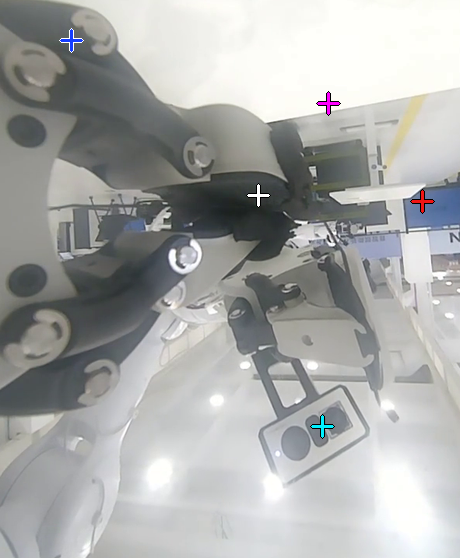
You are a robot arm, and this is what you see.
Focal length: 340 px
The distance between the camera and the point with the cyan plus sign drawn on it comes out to 235 mm.
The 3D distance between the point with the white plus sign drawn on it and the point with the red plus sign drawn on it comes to 6364 mm.
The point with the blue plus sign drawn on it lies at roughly 67 mm from the camera.
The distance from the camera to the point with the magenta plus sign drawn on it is 553 mm.
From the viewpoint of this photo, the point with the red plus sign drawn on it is 5414 mm away.
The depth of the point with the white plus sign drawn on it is 125 mm.
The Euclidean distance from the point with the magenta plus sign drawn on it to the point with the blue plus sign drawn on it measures 592 mm.
